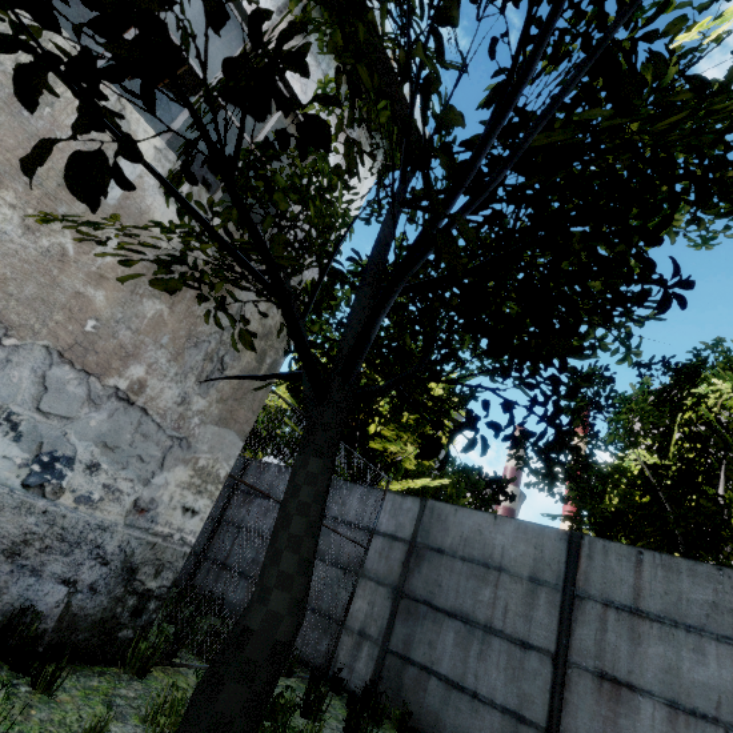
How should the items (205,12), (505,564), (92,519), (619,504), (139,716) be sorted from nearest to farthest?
(205,12), (139,716), (92,519), (505,564), (619,504)

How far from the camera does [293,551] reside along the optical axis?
2.40 metres

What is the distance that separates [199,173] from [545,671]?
1371 centimetres

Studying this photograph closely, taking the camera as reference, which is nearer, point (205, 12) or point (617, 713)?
point (205, 12)

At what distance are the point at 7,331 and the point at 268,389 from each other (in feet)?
10.8

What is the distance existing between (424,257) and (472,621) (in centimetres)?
733

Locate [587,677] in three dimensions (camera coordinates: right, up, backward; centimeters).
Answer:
(320, -453, -636)

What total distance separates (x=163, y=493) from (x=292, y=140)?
27.6ft

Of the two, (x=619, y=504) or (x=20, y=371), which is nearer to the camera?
(x=20, y=371)

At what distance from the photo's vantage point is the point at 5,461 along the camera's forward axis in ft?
12.9

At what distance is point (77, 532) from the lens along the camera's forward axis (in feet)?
14.6

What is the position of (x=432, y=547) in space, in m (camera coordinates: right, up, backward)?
(1.28, -3.52, -8.42)

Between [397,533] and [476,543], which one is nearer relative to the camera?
[476,543]

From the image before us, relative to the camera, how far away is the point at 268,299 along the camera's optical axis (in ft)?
13.8

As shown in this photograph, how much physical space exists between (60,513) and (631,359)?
625 centimetres

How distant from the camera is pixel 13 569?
4.00 m

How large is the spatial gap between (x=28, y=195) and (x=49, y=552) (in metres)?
3.53

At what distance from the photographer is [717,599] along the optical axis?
6.12 metres

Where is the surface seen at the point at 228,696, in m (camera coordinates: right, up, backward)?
(-0.67, -1.59, -2.06)

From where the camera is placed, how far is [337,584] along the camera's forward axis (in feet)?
29.7

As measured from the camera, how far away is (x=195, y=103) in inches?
154

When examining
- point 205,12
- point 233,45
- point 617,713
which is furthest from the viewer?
point 233,45

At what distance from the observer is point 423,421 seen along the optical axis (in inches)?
456
